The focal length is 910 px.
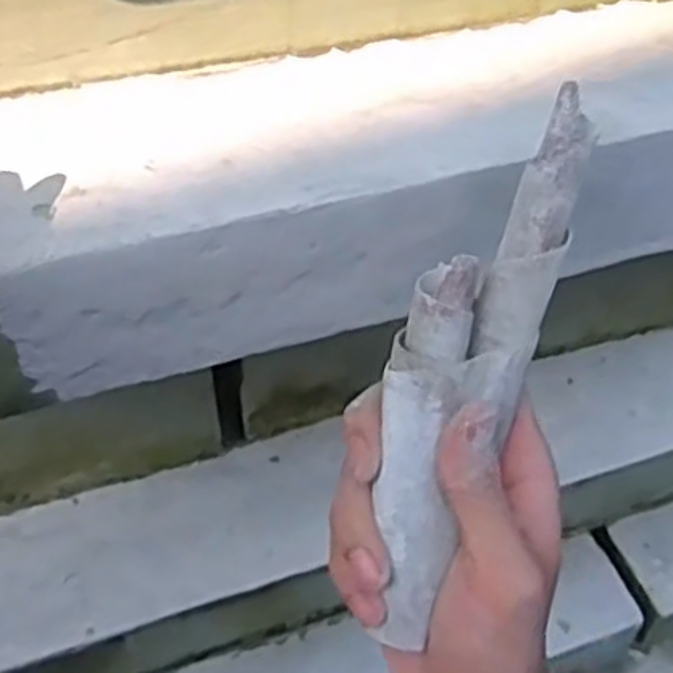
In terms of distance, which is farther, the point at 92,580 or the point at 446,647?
the point at 92,580

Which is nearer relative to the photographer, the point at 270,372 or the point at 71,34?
the point at 71,34

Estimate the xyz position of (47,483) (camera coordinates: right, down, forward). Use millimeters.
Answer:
(-168, 83, 539)

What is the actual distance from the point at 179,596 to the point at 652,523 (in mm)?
529

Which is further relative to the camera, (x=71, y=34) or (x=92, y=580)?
(x=92, y=580)

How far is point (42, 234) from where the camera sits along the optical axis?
308 millimetres

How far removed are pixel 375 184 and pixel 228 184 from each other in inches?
2.14

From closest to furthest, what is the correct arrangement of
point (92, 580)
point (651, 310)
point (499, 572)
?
point (499, 572), point (92, 580), point (651, 310)

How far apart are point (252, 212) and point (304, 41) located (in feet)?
0.330

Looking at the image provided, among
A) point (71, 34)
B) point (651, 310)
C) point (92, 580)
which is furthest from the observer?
point (651, 310)

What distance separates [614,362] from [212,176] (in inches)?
15.79

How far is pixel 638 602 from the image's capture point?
0.851 meters

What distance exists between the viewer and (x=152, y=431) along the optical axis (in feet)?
1.772

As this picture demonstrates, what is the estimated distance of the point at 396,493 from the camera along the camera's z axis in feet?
1.029

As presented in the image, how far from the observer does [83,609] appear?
0.519 meters

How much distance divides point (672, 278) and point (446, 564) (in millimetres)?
380

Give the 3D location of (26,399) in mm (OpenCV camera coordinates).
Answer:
(-117, 23, 348)

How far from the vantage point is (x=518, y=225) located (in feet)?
1.037

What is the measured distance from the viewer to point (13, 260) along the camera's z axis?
0.301m

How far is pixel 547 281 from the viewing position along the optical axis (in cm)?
31.5

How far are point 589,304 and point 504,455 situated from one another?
31.7 centimetres

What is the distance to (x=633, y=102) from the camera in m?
0.370

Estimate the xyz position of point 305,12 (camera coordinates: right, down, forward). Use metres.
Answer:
(-0.013, -0.136, 0.368)
